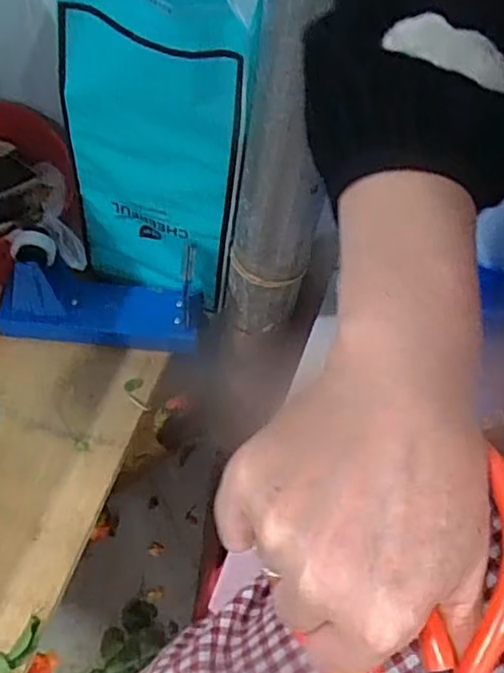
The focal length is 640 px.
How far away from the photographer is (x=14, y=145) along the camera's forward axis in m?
0.67

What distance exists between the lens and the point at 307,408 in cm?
21.7

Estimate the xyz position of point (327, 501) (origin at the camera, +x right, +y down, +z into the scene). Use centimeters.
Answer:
(2.3, 5.1, 19.5)

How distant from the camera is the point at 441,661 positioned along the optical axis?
208 mm

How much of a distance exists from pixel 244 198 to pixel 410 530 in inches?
15.20

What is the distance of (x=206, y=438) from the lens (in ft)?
3.11

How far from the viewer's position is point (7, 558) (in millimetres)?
542

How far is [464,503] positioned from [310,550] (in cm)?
5.2

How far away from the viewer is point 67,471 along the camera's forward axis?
586 mm

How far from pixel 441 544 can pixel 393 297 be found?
8.3cm

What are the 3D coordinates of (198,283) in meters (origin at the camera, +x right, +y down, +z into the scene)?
(-0.055, -0.055, 0.660)

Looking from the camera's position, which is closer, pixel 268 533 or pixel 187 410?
pixel 268 533

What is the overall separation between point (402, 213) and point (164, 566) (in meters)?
0.74

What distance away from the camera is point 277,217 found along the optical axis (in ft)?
1.72

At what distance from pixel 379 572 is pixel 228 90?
370 millimetres

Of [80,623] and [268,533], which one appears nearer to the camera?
[268,533]

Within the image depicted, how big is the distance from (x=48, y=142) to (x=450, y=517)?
59.2 cm

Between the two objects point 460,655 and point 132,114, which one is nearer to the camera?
point 460,655

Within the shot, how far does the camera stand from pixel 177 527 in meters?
0.89

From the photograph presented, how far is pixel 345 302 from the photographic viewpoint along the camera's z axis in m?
0.23

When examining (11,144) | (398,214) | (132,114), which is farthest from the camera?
(11,144)

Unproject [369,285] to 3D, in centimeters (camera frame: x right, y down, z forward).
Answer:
(4.2, -1.9, 23.1)

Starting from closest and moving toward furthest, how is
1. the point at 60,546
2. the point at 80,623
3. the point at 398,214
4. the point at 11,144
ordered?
the point at 398,214 < the point at 60,546 < the point at 11,144 < the point at 80,623
